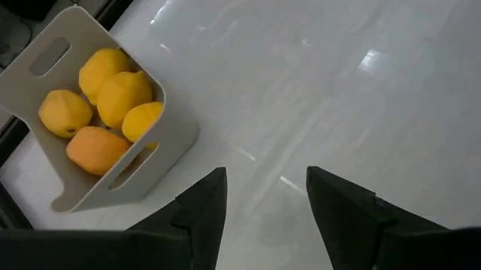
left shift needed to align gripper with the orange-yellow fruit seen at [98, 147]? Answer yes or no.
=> Yes
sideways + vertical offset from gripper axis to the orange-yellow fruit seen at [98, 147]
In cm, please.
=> Left by 15.7 centimeters, then down by 3.7 centimeters
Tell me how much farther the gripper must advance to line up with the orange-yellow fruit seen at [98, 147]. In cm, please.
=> 12.9 centimeters
